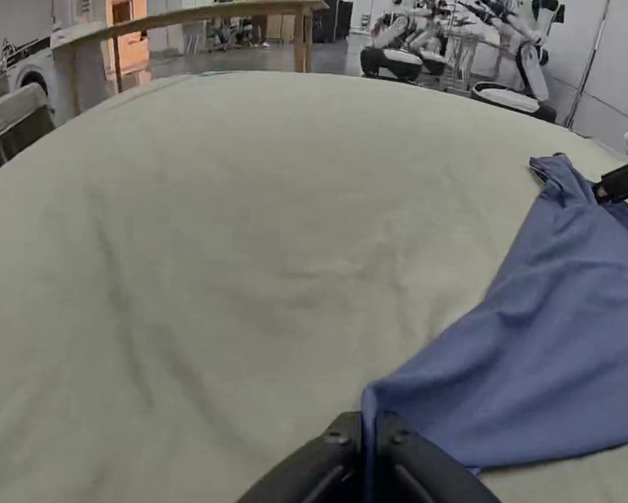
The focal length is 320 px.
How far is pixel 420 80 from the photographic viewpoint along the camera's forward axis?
134.17 inches

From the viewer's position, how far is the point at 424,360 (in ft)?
0.47

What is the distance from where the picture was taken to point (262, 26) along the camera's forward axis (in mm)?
5398

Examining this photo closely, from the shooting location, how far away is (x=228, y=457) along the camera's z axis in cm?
12.6

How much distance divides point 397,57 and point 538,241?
3.59 m

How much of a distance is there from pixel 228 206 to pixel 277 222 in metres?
0.06

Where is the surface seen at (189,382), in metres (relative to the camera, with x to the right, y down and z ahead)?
(-0.071, 0.070, 0.157)

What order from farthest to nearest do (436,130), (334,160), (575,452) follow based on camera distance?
(436,130) → (334,160) → (575,452)

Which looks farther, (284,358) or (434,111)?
(434,111)

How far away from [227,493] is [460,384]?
0.12 meters

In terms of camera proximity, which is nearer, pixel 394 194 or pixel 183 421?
pixel 183 421

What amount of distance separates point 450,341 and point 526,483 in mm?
84

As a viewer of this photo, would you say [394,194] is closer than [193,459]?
No

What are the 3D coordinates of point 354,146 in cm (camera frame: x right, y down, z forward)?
(5.1, -14.4, 41.3)

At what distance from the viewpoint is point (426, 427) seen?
0.12 meters

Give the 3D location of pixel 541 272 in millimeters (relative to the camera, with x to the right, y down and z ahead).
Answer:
(184, 14, 210)

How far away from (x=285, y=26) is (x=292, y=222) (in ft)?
25.99

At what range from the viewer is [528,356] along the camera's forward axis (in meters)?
0.14

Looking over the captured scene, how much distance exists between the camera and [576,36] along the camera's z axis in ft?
6.82

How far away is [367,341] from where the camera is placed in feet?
0.58

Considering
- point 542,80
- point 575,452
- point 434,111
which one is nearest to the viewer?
point 575,452

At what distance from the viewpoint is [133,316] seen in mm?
191

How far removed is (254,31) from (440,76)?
3908 millimetres
